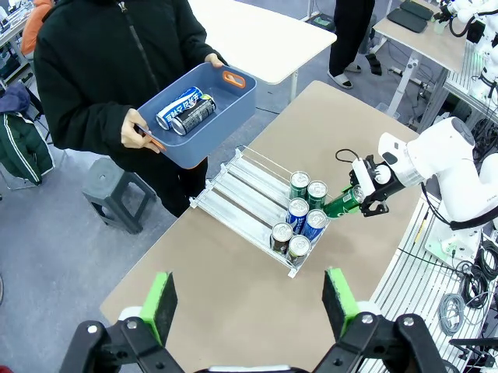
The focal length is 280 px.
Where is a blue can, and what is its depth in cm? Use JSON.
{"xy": [298, 210], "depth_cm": 68.1}
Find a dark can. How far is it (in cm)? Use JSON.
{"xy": [189, 120], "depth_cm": 67.4}
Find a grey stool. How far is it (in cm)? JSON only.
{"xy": [106, 184], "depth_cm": 146.1}
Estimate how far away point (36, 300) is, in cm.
148.2
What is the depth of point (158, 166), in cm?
100.8
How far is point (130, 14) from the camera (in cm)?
57.9
